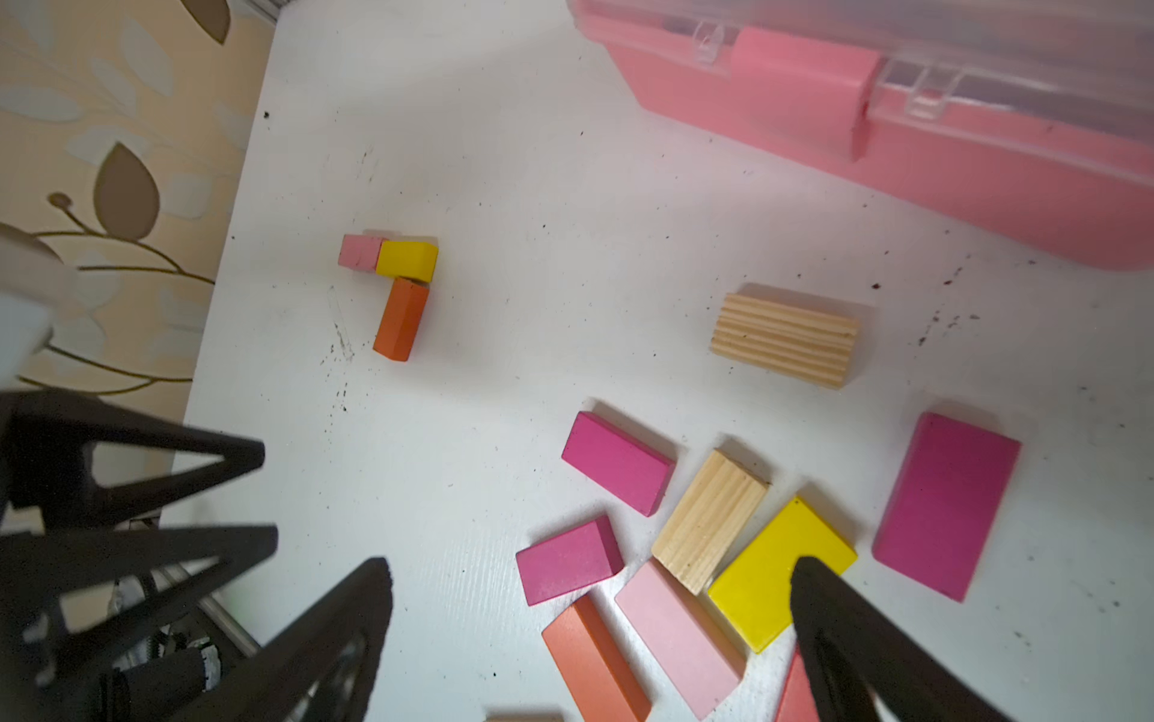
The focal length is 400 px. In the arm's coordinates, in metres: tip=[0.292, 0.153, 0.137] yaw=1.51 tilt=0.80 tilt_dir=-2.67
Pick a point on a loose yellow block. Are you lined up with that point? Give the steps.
Loose yellow block: at (763, 574)
Going straight down, the gripper lands at: (697, 515)
Gap right in the image ≈ 0.027 m
Gap up in the image ≈ -0.021 m
Image right, in the arm's axes = (cos(yaw), sin(yaw)) = (cos(1.51), sin(1.51)) = (0.061, 0.998)
Image up, in the arm's axes = (-sin(yaw), cos(yaw)) = (-0.998, 0.061)
Move = gap right × image right + gap up × image up = 0.027 × (0.061, 0.998) + (-0.021) × (-0.998, 0.061) = (0.023, 0.026) m
Goal = tip + move = (0.292, 0.153) + (0.023, 0.026) = (0.315, 0.179) m
Length of the move = √(0.023² + 0.026²) = 0.035 m
Lined up (within 0.02 m)? 0.035 ≥ 0.02, so no
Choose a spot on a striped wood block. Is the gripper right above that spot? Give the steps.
Striped wood block: at (709, 521)
Going straight down, the gripper lands at: (697, 515)
Gap right in the image ≈ 0.006 m
Gap up in the image ≈ -0.002 m
Image right, in the arm's axes = (cos(yaw), sin(yaw)) = (cos(1.51), sin(1.51)) = (0.061, 0.998)
Image up, in the arm's axes = (-sin(yaw), cos(yaw)) = (-0.998, 0.061)
Move = gap right × image right + gap up × image up = 0.006 × (0.061, 0.998) + (-0.002) × (-0.998, 0.061) = (0.002, 0.006) m
Goal = tip + move = (0.292, 0.153) + (0.002, 0.006) = (0.294, 0.159) m
Length of the move = √(0.002² + 0.006²) = 0.006 m
Lined up (within 0.02 m)? 0.006 < 0.02, so yes
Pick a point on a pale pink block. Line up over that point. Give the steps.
Pale pink block: at (678, 632)
Going straight down, the gripper lands at: (697, 515)
Gap right in the image ≈ -0.012 m
Gap up in the image ≈ -0.051 m
Image right, in the arm's axes = (cos(yaw), sin(yaw)) = (cos(1.51), sin(1.51)) = (0.061, 0.998)
Image up, in the arm's axes = (-sin(yaw), cos(yaw)) = (-0.998, 0.061)
Move = gap right × image right + gap up × image up = -0.012 × (0.061, 0.998) + (-0.051) × (-0.998, 0.061) = (0.050, -0.015) m
Goal = tip + move = (0.292, 0.153) + (0.050, -0.015) = (0.342, 0.138) m
Length of the move = √(0.050² + (-0.015)²) = 0.052 m
Already lined up (within 0.02 m)? 0.052 ≥ 0.02, so no
